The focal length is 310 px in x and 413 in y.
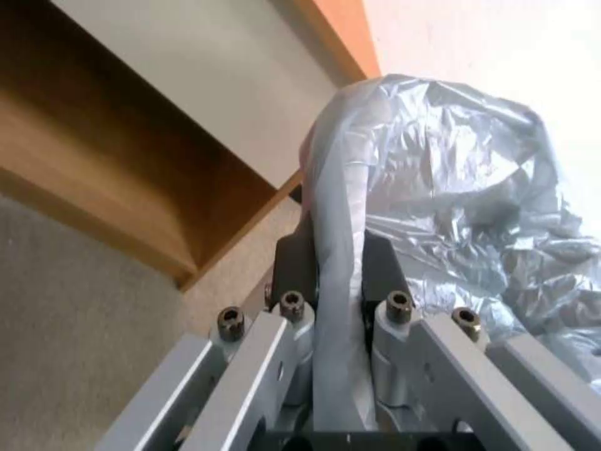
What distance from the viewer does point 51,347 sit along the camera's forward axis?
0.408 m

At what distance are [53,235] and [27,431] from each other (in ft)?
0.645

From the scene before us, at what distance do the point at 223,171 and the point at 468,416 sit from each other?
54.3 cm

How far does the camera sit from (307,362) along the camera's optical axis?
0.323 feet

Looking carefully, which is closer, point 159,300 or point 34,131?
point 34,131

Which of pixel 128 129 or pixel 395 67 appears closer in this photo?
pixel 128 129

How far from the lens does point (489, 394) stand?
0.206 feet

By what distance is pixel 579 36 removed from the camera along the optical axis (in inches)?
26.43

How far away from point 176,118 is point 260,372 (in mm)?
620

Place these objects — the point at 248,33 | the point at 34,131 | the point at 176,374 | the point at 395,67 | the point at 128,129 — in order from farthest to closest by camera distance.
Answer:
1. the point at 395,67
2. the point at 128,129
3. the point at 34,131
4. the point at 248,33
5. the point at 176,374

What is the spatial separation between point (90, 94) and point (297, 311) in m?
0.554

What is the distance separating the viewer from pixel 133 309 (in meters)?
0.502

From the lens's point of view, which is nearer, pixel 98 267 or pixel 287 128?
pixel 287 128

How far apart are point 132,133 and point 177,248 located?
0.563ft

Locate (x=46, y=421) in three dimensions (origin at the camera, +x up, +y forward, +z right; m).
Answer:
(-0.186, 0.382, -0.321)

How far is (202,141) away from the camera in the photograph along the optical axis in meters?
0.644

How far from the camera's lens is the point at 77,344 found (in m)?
0.432

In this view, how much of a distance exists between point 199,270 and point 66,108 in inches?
10.61

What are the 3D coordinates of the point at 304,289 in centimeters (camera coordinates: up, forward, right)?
(-1.6, 10.6, 0.1)

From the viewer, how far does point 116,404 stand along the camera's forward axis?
1.454 feet

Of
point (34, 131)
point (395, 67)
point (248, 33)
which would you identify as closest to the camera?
point (248, 33)

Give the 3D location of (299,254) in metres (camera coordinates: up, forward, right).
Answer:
(-0.009, 0.120, -0.001)

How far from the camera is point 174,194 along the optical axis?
0.550 meters
